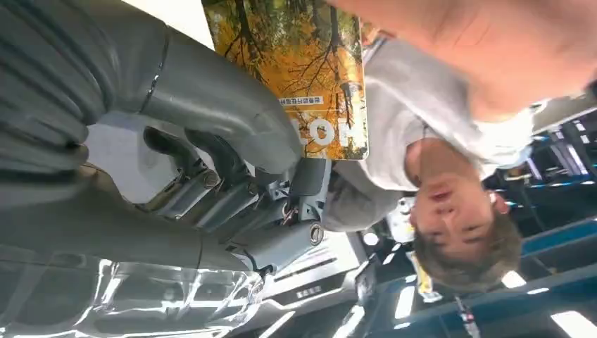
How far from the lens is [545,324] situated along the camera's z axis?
323.2cm

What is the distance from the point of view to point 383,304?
463.8 cm

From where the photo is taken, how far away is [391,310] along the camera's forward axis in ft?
14.552

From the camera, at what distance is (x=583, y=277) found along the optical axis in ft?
10.435

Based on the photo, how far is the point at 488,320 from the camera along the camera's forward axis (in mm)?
3643

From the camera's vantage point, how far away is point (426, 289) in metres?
1.782

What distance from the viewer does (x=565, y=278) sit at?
3275 mm

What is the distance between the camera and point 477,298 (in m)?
3.650
